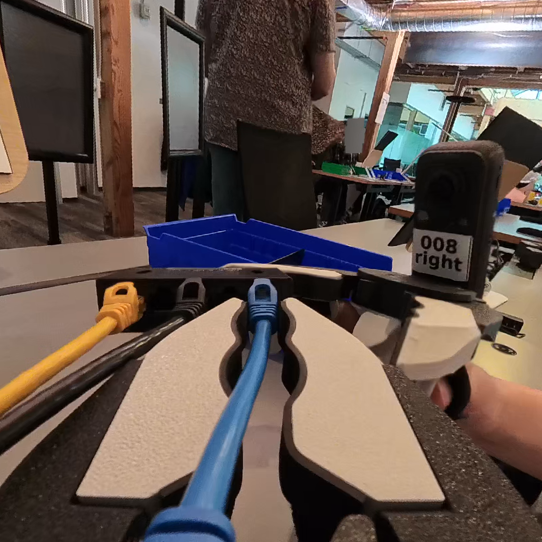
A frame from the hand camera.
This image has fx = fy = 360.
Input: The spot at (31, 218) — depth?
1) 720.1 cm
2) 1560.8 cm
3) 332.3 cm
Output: 3)
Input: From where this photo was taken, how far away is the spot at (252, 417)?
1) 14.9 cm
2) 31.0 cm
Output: 2)
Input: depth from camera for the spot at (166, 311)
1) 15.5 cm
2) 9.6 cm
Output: 1)
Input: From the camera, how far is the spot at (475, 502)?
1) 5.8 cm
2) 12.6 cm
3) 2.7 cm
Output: 1)
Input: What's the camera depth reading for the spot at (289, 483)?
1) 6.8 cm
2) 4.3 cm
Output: 1)
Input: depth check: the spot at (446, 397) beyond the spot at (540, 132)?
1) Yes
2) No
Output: 2)
